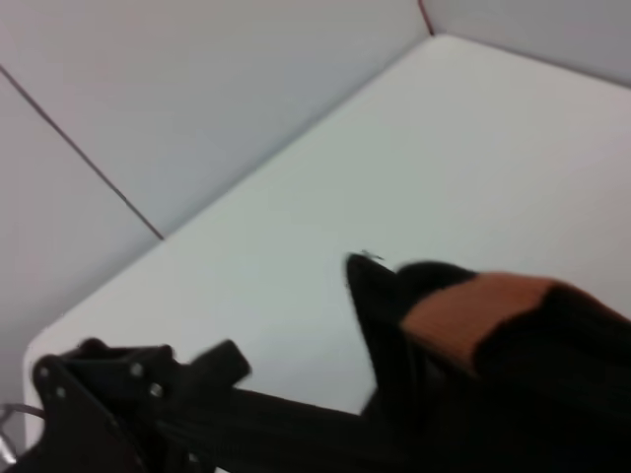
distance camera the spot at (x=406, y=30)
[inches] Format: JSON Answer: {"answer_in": 27.5}
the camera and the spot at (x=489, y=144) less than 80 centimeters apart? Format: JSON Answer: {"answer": true}
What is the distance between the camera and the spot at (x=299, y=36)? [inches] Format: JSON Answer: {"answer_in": 25.4}
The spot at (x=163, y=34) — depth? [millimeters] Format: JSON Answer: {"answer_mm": 583}
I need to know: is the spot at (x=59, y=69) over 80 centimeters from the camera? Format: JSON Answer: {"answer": false}
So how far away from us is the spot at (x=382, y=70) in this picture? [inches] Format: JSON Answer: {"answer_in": 27.9}
